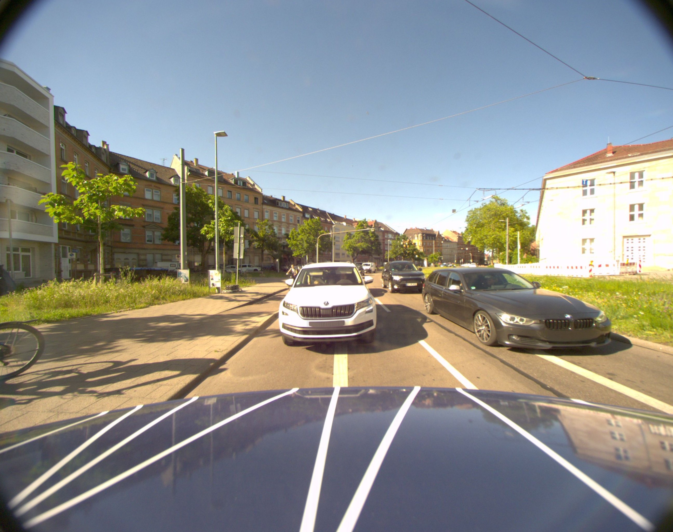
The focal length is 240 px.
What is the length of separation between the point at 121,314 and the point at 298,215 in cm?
5998

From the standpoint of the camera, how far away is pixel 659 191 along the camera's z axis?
2500 centimetres

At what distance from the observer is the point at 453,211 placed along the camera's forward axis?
19660 mm

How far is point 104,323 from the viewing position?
21.0ft

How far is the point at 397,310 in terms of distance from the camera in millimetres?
8499

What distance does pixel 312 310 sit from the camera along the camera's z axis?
13.3 feet

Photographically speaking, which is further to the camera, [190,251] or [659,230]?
[190,251]

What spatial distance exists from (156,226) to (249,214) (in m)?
18.0

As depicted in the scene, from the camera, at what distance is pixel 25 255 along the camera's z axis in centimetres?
2303

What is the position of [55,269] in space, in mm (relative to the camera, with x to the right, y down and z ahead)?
(-28160, 115, 23595)

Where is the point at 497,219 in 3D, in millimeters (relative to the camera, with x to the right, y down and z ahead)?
(37118, -11378, 55080)

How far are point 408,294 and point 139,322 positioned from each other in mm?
10891

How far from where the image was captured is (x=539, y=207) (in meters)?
47.5

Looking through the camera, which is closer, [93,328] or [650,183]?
[93,328]

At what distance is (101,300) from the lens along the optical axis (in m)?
7.91

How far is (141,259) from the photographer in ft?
125

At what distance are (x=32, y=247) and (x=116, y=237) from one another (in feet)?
47.9

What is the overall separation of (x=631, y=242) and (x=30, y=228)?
60559 millimetres

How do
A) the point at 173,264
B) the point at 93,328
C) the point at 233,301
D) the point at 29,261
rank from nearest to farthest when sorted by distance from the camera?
1. the point at 93,328
2. the point at 233,301
3. the point at 29,261
4. the point at 173,264

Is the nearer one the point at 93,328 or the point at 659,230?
the point at 93,328

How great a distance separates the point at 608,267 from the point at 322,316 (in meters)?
26.6

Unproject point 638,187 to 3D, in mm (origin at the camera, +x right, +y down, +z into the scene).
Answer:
(34312, -9294, 26977)

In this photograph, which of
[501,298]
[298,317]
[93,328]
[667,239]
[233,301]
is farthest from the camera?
[667,239]
